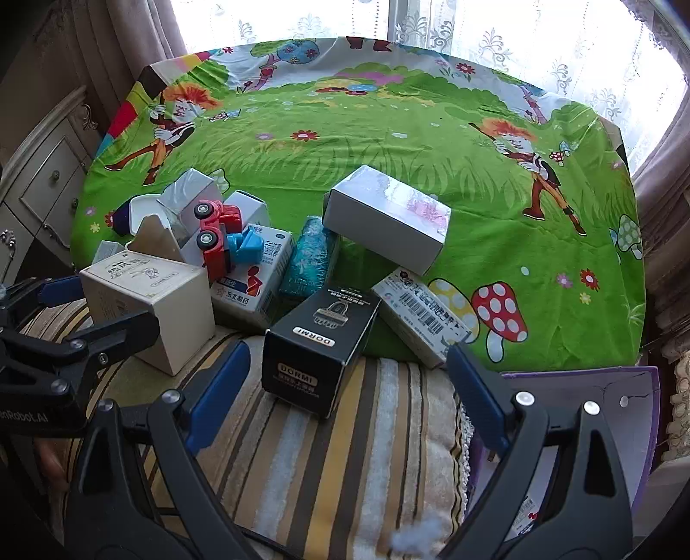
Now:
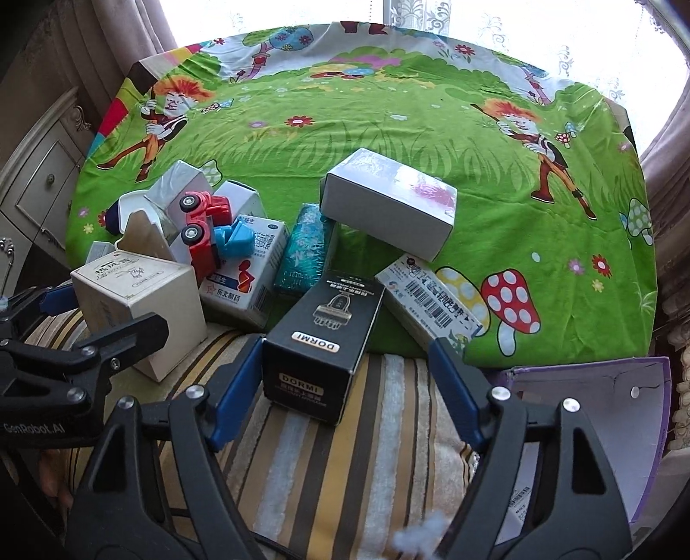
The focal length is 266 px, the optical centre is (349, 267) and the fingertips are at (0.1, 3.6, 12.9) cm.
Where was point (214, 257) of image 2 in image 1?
[226, 262]
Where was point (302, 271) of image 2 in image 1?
[307, 278]
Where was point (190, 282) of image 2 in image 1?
[203, 284]
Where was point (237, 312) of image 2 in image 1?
[245, 314]
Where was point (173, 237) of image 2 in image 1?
[183, 241]
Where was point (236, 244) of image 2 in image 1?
[247, 251]
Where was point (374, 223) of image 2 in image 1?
[372, 238]
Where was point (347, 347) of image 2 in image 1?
[342, 344]
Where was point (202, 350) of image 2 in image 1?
[209, 348]
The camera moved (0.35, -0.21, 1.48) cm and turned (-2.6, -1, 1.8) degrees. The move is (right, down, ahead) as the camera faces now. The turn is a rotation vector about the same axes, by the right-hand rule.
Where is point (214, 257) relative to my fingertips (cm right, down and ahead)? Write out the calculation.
In image 1: (226, 262)
Lens distortion: too large to triangulate
Depth by eye ~ 14.7 cm
Right of the camera ~ -8.2 cm
Down from the camera ~ -0.6 cm
From the fingertips = (right, down, depth) - fingertips = (-8.2, -0.6, 14.7) - (0.1, 3.6, 12.9) = (-8.3, -4.2, 1.8) cm
Between the fingers? no
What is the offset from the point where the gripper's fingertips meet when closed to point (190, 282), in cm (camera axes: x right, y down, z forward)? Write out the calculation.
In image 1: (203, 284)
Lens distortion: too large to triangulate
Depth by eye ~ 13.4 cm
Right of the camera ~ -9.2 cm
Down from the camera ~ 0.9 cm
From the fingertips = (right, down, depth) - fingertips = (-9.2, 0.9, 13.4) - (0.1, 3.6, 12.9) = (-9.3, -2.7, 0.5) cm
Between the fingers? no
